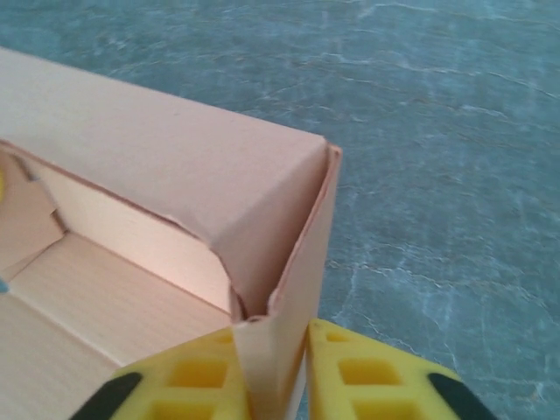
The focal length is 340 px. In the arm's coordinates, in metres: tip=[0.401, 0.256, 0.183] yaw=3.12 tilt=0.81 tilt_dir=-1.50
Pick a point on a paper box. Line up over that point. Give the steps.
Paper box: at (166, 218)
Where the gripper would land: (284, 335)
Error right in the picture ≈ -0.018 m
Error up in the picture ≈ 0.021 m
Picture right, in the arm's axes = (cos(yaw), sin(yaw)) = (cos(3.12), sin(3.12)) = (-1.000, 0.022)
Picture up, in the arm's axes = (-sin(yaw), cos(yaw)) = (-0.022, -1.000)
Move = error right × picture right + error up × picture up = -0.018 × (-1.000, 0.022) + 0.021 × (-0.022, -1.000) = (0.018, -0.021) m
Target = tip + move = (0.401, 0.256) + (0.018, -0.021) = (0.419, 0.235) m
Distance to move = √(0.018² + (-0.021)²) = 0.028 m
Lined up before the move (within 0.02 m)? 0.028 ≥ 0.02, so no
